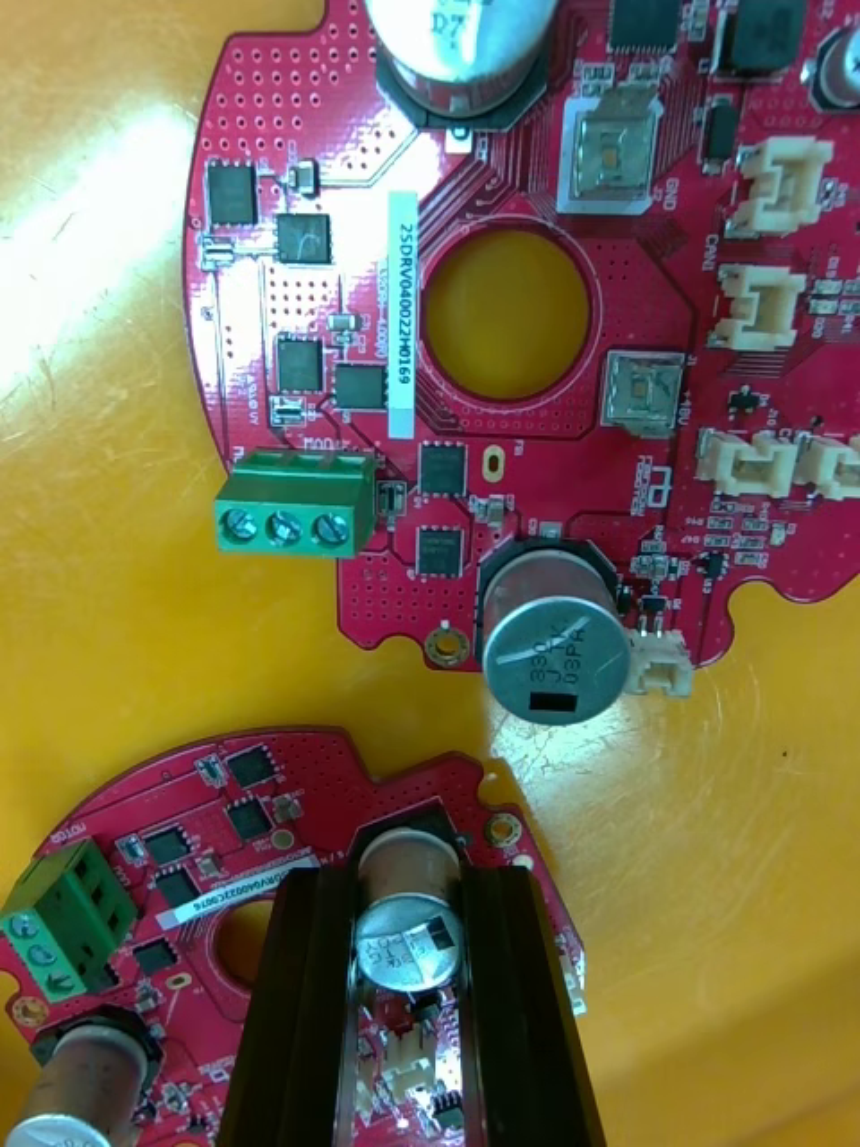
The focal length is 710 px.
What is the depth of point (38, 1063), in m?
0.12
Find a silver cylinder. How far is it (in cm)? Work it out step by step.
Pixel: (547, 635)
Opposite edges: (556, 551), (556, 724)
Apparent size = 724 - 551 = 173 px
Actual size ≈ 2.0 cm
Distance = focal length · actual size / apparent size = 710 · 2.0 / 173 = 8.2 cm
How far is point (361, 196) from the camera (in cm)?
7.6
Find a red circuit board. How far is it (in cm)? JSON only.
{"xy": [197, 1022], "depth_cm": 11.7}
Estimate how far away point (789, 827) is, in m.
0.12
